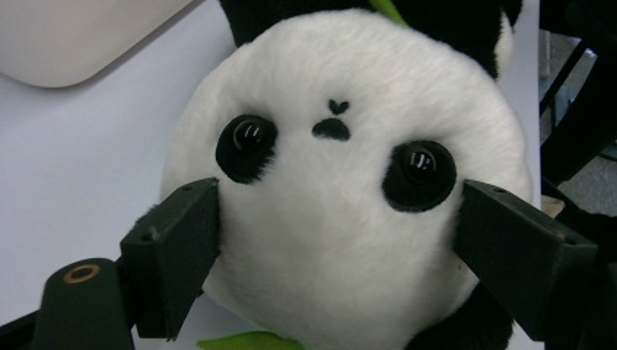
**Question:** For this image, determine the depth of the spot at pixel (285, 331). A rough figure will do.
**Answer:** Depth: 0.10 m.

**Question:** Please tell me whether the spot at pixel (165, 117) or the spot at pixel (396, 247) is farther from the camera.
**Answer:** Farther: the spot at pixel (165, 117)

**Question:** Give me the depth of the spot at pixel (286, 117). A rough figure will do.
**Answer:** About 0.09 m from the camera.

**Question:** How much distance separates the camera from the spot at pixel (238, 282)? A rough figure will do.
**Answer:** Roughly 0.10 m from the viewpoint.

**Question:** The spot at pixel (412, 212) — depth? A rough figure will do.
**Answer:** Approximately 0.09 m.

